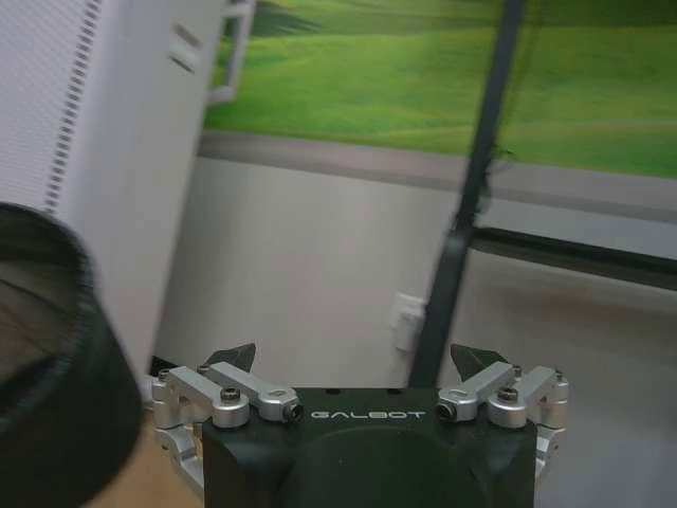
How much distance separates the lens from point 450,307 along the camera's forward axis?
2.207 feet

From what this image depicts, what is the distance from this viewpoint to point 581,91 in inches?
33.96

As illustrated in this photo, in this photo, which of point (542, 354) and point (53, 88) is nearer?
point (53, 88)

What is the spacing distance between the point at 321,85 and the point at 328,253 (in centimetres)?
45.3

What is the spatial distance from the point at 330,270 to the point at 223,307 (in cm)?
35.0

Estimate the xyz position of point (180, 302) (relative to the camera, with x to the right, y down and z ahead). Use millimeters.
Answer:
(-460, 135, 1253)

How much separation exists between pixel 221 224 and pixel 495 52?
2.687ft

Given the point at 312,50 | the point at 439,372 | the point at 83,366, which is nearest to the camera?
the point at 83,366

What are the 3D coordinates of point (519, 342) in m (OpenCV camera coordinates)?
(0.401, 0.182, 0.881)

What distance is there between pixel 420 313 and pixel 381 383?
19.2cm

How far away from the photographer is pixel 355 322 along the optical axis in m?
1.027

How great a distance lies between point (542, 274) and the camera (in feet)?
2.856

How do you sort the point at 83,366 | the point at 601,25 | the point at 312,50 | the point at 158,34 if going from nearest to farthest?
the point at 83,366, the point at 158,34, the point at 601,25, the point at 312,50

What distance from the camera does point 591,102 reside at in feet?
2.800

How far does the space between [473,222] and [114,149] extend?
67.8cm

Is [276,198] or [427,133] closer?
[427,133]

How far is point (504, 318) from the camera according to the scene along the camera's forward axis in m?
0.896

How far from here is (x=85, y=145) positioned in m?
0.699

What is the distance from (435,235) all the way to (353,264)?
212mm

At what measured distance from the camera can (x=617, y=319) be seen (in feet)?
2.671

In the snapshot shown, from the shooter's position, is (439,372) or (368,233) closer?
(439,372)

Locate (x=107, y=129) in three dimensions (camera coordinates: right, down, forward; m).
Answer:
(-0.396, -0.226, 0.725)

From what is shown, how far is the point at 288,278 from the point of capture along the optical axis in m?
1.111
